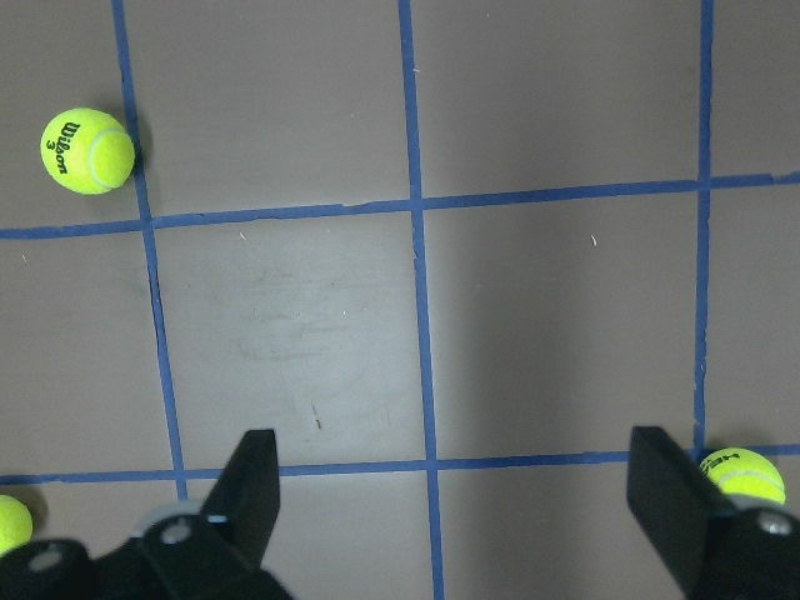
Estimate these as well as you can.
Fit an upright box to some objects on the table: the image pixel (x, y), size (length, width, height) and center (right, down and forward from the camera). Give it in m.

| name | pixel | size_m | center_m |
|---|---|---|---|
| yellow tennis ball | [86, 150] | [0.067, 0.056, 0.062] | [-0.251, -0.122, 0.483] |

